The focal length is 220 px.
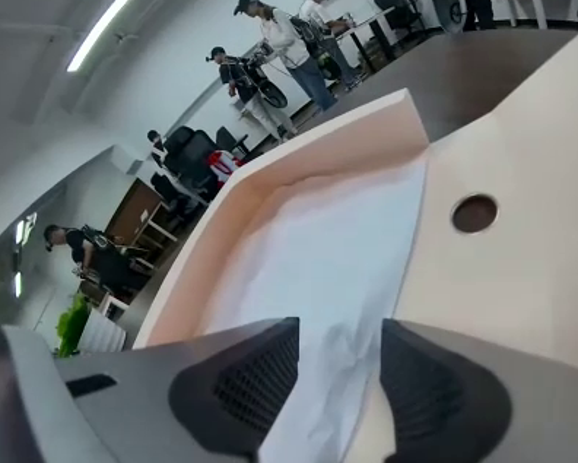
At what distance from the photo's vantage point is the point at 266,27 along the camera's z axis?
1.55m

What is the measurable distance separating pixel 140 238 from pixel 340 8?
20.151 feet

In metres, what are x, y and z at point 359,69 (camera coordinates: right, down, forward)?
(1.128, -2.851, 3.135)

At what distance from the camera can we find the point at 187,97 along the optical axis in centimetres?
342.7

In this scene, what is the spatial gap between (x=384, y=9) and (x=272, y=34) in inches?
104.45

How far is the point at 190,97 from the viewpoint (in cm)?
343.5

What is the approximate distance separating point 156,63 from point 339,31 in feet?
9.89

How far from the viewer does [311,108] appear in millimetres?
3593

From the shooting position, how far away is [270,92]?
8.117ft

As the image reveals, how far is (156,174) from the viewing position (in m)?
4.12

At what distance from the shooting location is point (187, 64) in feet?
10.13

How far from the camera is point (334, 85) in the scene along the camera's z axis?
3.33 m

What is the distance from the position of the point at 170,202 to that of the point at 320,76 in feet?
12.57

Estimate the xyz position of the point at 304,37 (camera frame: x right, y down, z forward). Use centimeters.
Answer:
(5.7, -182.4, 165.2)

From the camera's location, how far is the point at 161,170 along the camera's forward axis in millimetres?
4194

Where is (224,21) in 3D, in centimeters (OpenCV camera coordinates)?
(-123.2, -329.4, 270.3)
